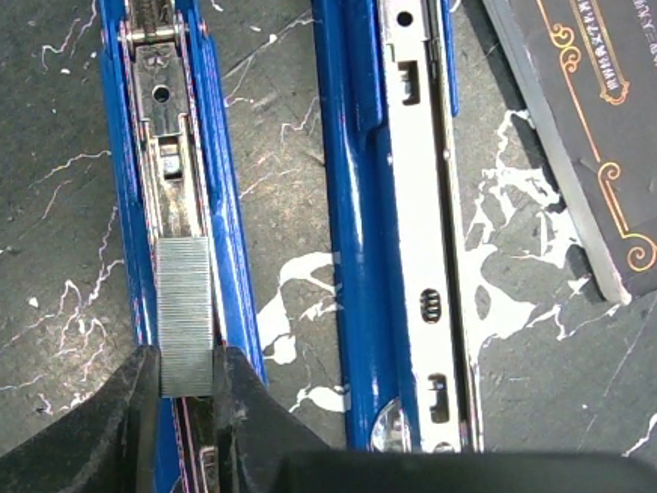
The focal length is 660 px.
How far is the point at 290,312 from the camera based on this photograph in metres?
0.19

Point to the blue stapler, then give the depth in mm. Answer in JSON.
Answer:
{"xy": [401, 186], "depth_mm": 167}

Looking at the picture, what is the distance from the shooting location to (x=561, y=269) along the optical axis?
204 millimetres

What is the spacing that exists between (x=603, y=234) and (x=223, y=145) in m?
0.11

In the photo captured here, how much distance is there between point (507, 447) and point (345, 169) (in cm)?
9.5

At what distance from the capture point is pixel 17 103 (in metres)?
0.17

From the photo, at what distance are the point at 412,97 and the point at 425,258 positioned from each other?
40 mm

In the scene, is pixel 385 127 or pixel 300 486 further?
pixel 385 127

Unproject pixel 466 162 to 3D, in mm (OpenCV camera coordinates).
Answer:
(38, -24, 198)

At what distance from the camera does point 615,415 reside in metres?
0.21

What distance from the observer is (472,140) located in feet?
0.65

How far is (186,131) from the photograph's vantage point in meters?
0.16

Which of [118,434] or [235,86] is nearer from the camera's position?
[118,434]

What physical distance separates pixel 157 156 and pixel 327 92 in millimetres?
54

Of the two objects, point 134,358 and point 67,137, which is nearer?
point 134,358

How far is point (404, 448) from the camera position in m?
0.18

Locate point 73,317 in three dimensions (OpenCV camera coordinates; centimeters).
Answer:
(-7.3, 2.0, 17.8)

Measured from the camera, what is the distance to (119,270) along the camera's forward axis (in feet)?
0.59
